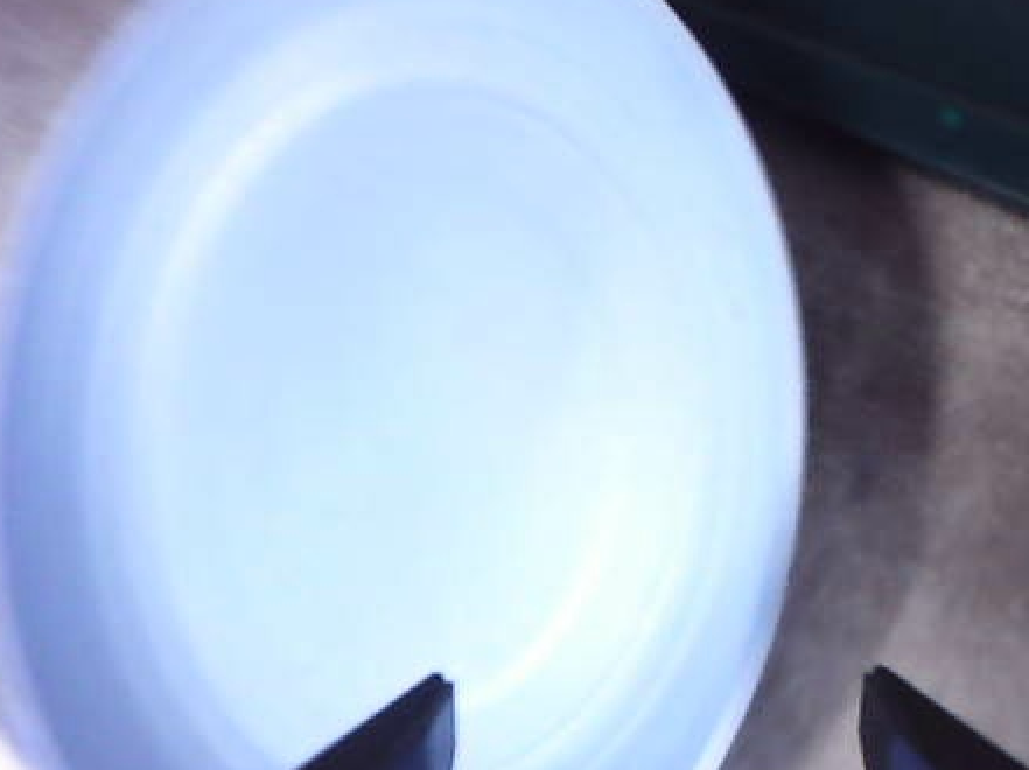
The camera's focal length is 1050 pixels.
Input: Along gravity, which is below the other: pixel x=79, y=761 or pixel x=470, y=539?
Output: Pixel x=470, y=539
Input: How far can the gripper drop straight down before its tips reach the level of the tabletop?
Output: Approximately 5.3 cm
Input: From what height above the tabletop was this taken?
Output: Approximately 16.2 cm
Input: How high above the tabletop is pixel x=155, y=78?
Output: Approximately 2.3 cm
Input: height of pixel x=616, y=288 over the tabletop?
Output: Approximately 0.0 cm
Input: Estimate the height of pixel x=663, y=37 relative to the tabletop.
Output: Approximately 2.3 cm
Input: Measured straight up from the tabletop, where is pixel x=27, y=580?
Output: Approximately 2.3 cm
